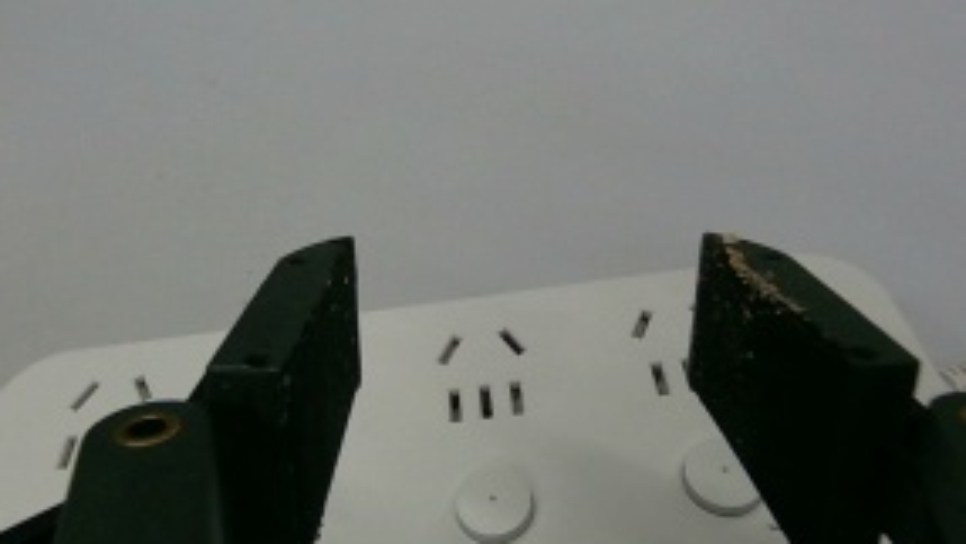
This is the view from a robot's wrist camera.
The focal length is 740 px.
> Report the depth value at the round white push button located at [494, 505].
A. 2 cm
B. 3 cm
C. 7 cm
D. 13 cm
D. 13 cm
